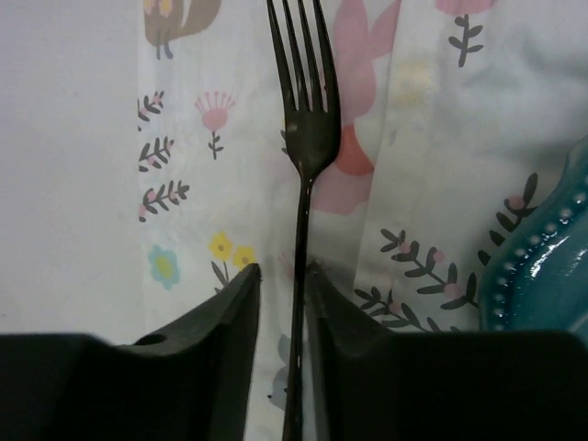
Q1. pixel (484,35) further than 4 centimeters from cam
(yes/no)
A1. yes

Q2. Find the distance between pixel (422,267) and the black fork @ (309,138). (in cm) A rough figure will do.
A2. 6 centimeters

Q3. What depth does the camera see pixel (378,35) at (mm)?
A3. 118 millimeters

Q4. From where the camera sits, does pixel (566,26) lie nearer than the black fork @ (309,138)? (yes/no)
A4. yes

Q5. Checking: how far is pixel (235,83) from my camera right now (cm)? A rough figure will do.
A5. 15 centimeters

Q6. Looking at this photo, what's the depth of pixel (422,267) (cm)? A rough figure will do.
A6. 12 centimeters

